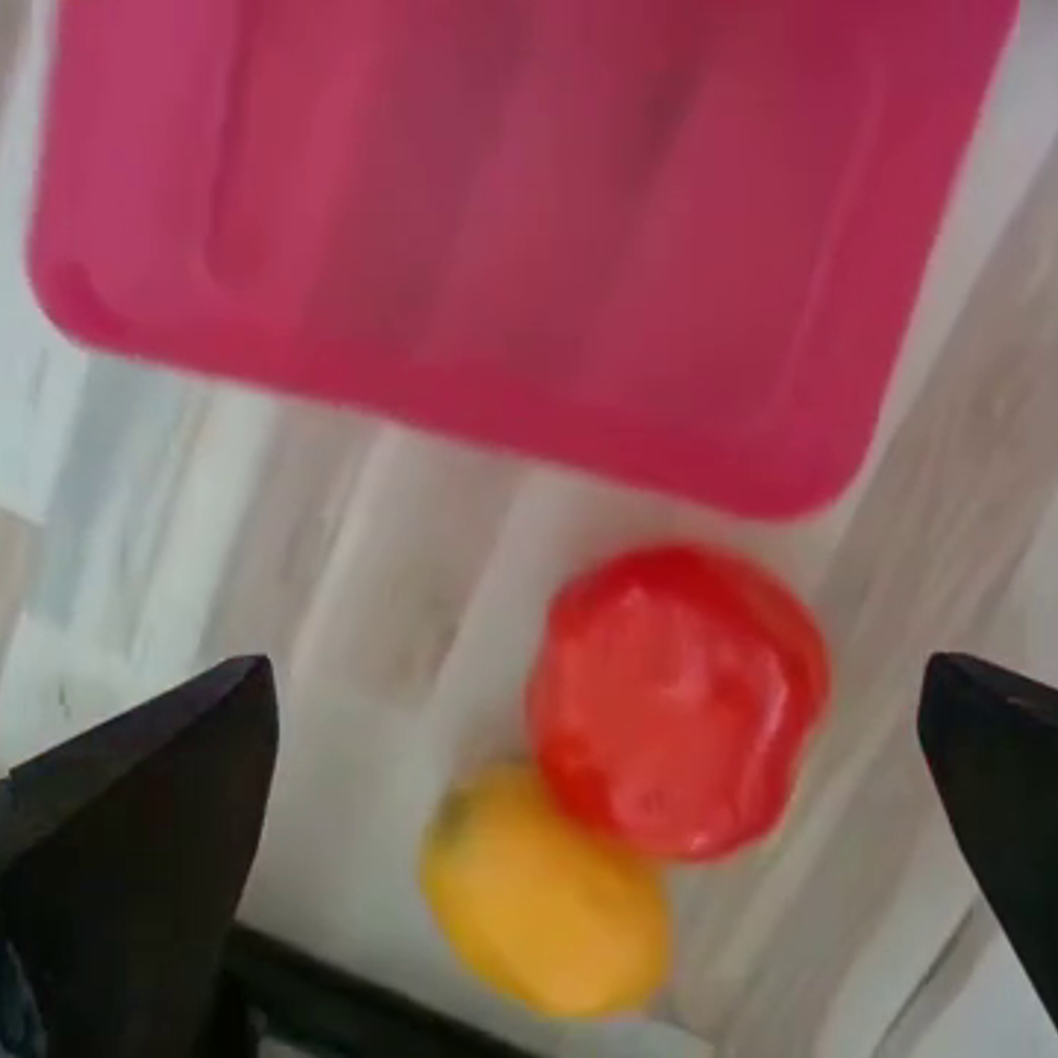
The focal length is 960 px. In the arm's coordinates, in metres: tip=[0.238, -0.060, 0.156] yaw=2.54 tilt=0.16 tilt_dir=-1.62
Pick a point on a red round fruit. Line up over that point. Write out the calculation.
Red round fruit: pixel (680, 697)
Spot straight below the gripper: (600, 481)
Gap right in the image ≈ 0.020 m
Gap up in the image ≈ -0.045 m
Image right, in the arm's axes = (cos(yaw), sin(yaw)) = (cos(2.54), sin(2.54)) = (-0.824, 0.566)
Image up, in the arm's axes = (-sin(yaw), cos(yaw)) = (-0.566, -0.824)
Move = gap right × image right + gap up × image up = 0.020 × (-0.824, 0.566) + (-0.045) × (-0.566, -0.824) = (0.009, 0.048) m
Target = tip + move = (0.238, -0.060) + (0.009, 0.048) = (0.247, -0.012) m
Length of the move = √(0.009² + 0.048²) = 0.049 m
Lined up already (within 0.02 m)? 0.049 ≥ 0.02, so no
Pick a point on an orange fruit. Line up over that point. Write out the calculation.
Orange fruit: pixel (548, 889)
Spot straight below the gripper: (600, 481)
Gap right in the image ≈ -0.012 m
Gap up in the image ≈ -0.102 m
Image right, in the arm's axes = (cos(yaw), sin(yaw)) = (cos(2.54), sin(2.54)) = (-0.824, 0.566)
Image up, in the arm's axes = (-sin(yaw), cos(yaw)) = (-0.566, -0.824)
Move = gap right × image right + gap up × image up = -0.012 × (-0.824, 0.566) + (-0.102) × (-0.566, -0.824) = (0.068, 0.077) m
Target = tip + move = (0.238, -0.060) + (0.068, 0.077) = (0.306, 0.017) m
Length of the move = √(0.068² + 0.077²) = 0.103 m
Lined up already (within 0.02 m)? 0.103 ≥ 0.02, so no
